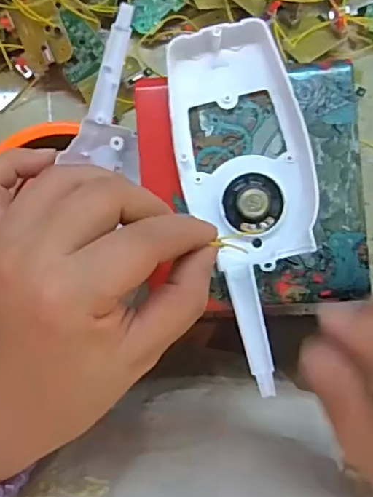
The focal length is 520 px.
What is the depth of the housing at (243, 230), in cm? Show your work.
Endpoints: (184, 34), (274, 395)
Actual size ≈ 17.2 cm
Size in pixels = √((274 - 184)² + (395 - 34)²) = 372 px
Distance = focal length · actual size / size in pixels = 520 · 17.2 / 372 = 24.0 cm
